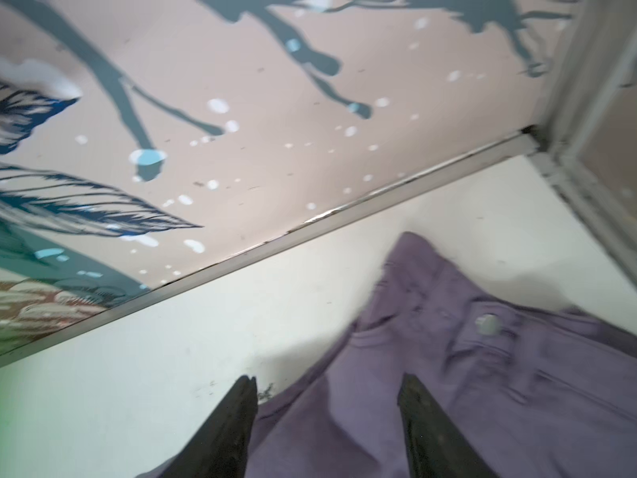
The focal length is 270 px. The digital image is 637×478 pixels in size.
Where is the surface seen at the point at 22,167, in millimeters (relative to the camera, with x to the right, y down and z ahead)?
(-260, -59, 245)

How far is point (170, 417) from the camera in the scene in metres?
0.296

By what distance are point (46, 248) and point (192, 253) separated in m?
0.153

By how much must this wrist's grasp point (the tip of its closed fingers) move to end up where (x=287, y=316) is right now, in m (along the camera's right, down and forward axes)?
(-0.037, 0.029, 0.201)

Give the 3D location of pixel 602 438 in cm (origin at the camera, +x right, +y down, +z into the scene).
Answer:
(16.9, 11.1, 15.4)

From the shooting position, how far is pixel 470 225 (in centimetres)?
26.5

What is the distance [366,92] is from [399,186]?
0.395ft

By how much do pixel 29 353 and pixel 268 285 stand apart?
442 mm

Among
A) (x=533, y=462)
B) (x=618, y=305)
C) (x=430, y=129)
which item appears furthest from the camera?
(x=430, y=129)

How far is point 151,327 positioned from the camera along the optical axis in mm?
359

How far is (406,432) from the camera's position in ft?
0.285

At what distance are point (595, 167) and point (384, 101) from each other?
0.799 ft

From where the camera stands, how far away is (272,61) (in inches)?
8.28

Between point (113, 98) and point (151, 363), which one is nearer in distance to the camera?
point (113, 98)

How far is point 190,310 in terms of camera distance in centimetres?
34.8

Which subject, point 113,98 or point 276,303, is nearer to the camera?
point 113,98

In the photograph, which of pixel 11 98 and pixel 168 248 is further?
pixel 168 248

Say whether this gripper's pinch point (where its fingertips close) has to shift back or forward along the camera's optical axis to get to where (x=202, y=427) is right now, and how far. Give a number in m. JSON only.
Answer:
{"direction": "back", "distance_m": 0.025}

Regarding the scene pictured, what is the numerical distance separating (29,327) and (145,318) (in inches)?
9.14

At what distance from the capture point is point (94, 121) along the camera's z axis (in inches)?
8.80

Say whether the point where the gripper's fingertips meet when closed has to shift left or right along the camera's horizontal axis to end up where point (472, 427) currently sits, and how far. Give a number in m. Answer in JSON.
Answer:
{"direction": "right", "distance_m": 0.102}

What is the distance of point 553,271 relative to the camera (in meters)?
0.224

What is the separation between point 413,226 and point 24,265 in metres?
0.461

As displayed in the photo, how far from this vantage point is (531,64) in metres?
0.243

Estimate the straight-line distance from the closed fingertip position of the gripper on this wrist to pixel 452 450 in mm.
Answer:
44

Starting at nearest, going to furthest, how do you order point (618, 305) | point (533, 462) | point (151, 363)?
point (533, 462), point (618, 305), point (151, 363)

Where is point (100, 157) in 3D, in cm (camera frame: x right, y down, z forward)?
(-19.7, -6.9, 24.9)
